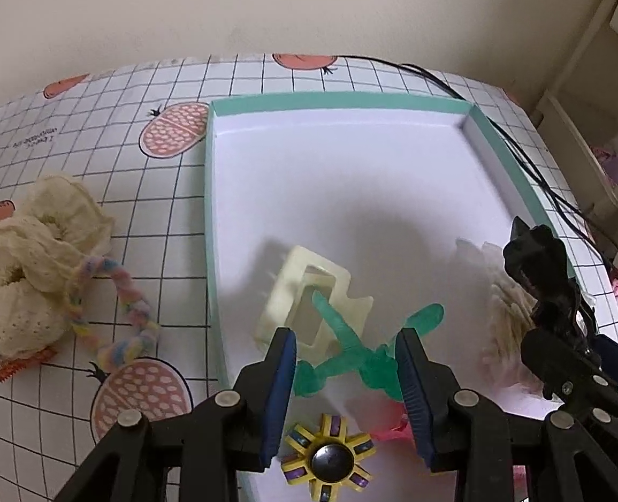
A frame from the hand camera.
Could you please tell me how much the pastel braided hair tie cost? I'm sorry, but the photo can't show what the hair tie cost.
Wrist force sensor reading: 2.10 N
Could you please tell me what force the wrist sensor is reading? The wrist force sensor is reading 2.10 N.
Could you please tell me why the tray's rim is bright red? The rim is actually green.
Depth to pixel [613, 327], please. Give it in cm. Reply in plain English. From the lens, pixel [613, 327] is about 18.8 centimetres away.
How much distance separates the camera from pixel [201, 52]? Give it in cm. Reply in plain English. The camera sees pixel [201, 52] at a depth of 33.4 centimetres.
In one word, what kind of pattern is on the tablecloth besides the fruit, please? Grid
